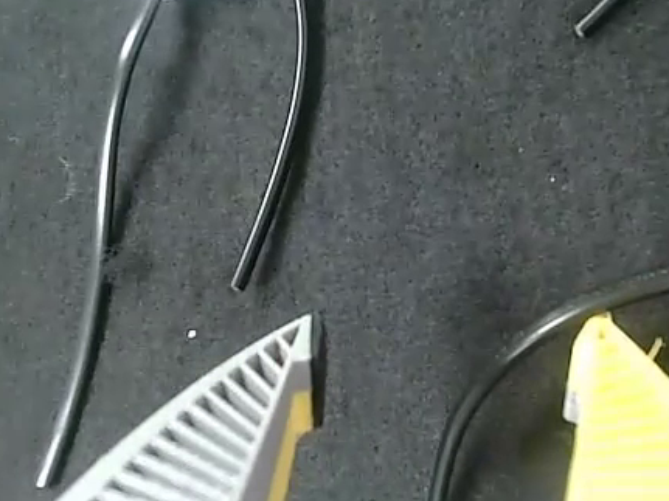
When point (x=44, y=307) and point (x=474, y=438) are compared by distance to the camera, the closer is point (x=474, y=438).
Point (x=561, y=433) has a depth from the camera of 138 mm.
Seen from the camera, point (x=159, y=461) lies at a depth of 92 mm.
